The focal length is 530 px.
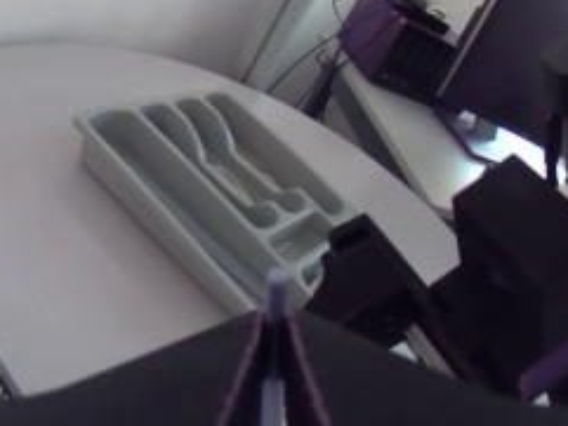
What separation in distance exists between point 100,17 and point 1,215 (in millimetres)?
525

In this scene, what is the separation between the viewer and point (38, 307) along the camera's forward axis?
0.431 m

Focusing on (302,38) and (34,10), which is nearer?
(34,10)

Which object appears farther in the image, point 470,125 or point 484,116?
point 470,125

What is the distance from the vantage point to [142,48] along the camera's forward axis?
1.044 m

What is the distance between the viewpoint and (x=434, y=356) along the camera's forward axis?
18.3 cm

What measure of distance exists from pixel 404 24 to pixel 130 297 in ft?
3.427

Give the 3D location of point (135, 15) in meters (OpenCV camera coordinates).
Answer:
(-0.285, -0.379, 0.949)

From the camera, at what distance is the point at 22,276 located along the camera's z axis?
44.3 centimetres

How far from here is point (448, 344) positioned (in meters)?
0.172

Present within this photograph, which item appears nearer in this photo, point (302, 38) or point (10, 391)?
point (10, 391)

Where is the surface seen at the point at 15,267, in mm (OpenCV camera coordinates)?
(-247, 52, 448)

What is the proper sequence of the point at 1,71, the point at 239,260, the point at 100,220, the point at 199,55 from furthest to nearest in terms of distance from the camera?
the point at 199,55 → the point at 1,71 → the point at 239,260 → the point at 100,220

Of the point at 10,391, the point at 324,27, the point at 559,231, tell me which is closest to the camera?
the point at 559,231

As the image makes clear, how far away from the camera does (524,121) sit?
4.372 feet

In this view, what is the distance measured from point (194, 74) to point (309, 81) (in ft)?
2.349

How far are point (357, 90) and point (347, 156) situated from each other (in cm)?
41.6

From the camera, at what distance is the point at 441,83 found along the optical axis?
47.53 inches

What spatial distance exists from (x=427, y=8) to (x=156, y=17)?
28.30 inches

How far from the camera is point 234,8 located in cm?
122.8

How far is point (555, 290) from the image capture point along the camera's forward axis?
0.430 ft

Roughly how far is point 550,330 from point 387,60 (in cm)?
126.5

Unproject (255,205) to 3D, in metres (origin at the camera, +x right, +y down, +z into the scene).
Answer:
(-0.034, -0.008, 0.647)
